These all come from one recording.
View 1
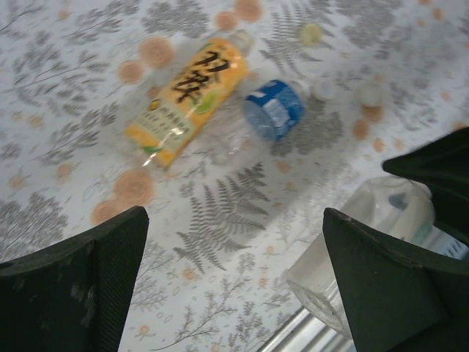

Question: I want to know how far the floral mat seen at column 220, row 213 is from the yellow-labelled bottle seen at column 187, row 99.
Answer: Roughly 5.7in.

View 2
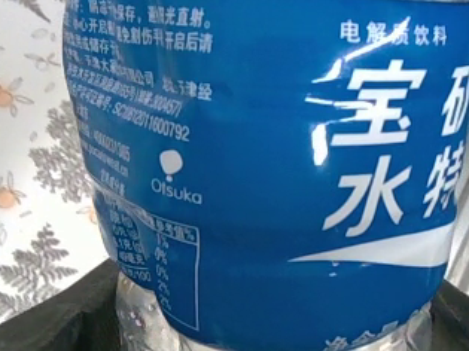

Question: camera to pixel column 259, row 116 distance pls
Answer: Roughly 2.6in.

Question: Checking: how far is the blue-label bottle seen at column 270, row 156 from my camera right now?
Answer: Roughly 2.6in.

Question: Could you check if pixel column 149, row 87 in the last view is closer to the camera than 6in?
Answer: Yes.

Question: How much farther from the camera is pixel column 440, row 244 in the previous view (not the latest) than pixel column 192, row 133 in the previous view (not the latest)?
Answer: Roughly 5.4in.

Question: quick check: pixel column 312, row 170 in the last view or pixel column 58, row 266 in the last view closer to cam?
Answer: Pixel column 312, row 170 in the last view.

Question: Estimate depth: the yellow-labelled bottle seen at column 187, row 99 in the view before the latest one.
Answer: Roughly 11.9in.

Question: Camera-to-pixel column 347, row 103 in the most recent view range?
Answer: Roughly 2.6in.

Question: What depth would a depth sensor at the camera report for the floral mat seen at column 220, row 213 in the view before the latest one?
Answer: Roughly 14.3in.

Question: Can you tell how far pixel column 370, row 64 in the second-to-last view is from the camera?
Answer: Roughly 17.7in.

